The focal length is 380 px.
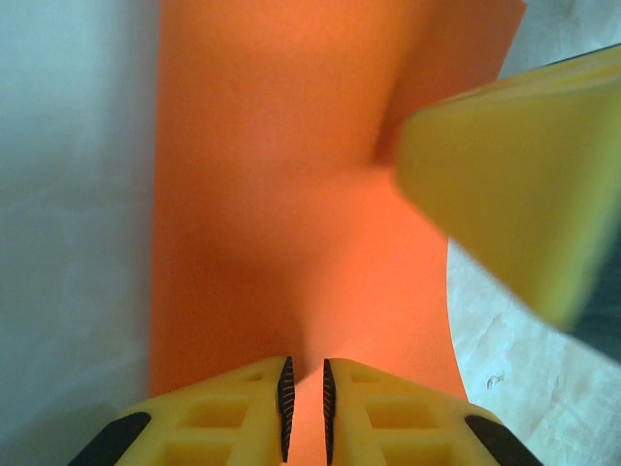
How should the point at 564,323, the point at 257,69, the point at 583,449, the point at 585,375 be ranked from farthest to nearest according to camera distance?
the point at 583,449
the point at 585,375
the point at 257,69
the point at 564,323

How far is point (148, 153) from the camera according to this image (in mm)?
68

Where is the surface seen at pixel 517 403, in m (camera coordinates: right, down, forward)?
(0.102, 0.079, 0.180)

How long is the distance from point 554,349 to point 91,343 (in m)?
0.215

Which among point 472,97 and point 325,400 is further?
point 325,400

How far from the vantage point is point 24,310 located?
0.061 metres

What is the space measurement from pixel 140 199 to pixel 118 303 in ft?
0.064

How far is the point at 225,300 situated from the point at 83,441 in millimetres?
36

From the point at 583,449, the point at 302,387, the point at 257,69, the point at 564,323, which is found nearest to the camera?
the point at 564,323

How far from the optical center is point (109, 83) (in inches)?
2.48

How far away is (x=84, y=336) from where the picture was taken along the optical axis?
0.220 ft

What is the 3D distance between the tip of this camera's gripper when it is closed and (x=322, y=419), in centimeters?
2.0

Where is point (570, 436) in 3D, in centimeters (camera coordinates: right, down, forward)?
(16.5, 12.4, 23.4)

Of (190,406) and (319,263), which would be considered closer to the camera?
(190,406)

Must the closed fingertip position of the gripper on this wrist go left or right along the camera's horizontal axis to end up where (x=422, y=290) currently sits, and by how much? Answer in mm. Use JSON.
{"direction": "right", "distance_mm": 36}

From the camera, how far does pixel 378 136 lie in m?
0.097

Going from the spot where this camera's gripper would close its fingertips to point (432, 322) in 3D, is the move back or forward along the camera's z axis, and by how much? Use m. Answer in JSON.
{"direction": "forward", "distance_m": 0.032}

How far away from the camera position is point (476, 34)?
0.112 meters

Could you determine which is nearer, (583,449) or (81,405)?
(81,405)

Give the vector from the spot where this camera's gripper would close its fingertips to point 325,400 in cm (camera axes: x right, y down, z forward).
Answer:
(0.5, 0.7, 0.1)

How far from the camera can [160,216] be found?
7.1cm

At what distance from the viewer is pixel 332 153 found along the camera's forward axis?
9.0cm

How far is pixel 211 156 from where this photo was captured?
7.4cm

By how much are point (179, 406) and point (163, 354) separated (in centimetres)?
1.2

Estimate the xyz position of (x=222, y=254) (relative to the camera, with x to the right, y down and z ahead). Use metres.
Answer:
(-0.017, 0.004, 0.079)

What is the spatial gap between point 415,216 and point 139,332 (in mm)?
78
